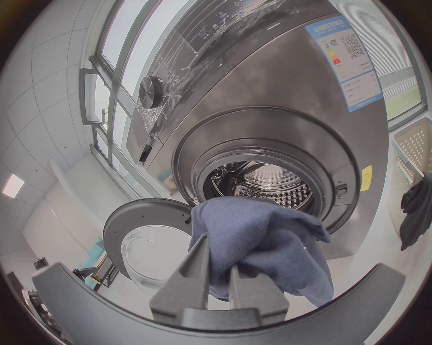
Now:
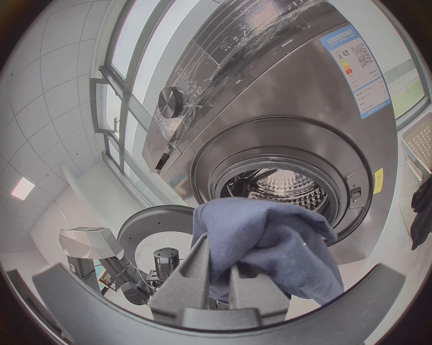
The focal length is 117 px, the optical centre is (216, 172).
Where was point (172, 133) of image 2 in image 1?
[152, 124]
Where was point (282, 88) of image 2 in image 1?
[263, 76]
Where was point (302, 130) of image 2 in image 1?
[285, 122]
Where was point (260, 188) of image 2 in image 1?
[247, 182]
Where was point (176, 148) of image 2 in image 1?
[157, 139]
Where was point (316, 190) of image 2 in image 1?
[303, 185]
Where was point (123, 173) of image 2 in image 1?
[112, 166]
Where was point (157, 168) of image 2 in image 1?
[141, 160]
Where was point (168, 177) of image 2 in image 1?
[153, 170]
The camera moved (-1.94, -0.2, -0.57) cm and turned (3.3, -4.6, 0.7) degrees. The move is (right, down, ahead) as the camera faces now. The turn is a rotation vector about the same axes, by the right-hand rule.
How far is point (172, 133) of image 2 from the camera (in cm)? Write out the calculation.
Same point in image 1: (152, 124)
Lens distortion: too large to triangulate
Estimated depth: about 23.3 cm
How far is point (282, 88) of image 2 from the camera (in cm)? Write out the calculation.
Same point in image 1: (263, 76)
Lens distortion: too large to triangulate
Estimated depth: about 11.3 cm
